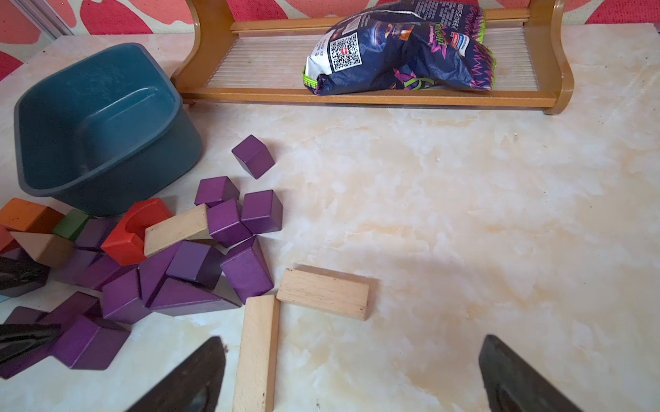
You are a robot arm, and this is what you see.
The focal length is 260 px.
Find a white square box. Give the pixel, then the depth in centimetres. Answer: I'd need a view that shows the white square box, and this one doesn't.
Given the table at (501, 219) and point (517, 359), return the one farther from the camera. Answer: the table at (501, 219)
Which one is closer to the lens, the storage bin at (154, 170) or point (312, 265), in this image? Answer: point (312, 265)
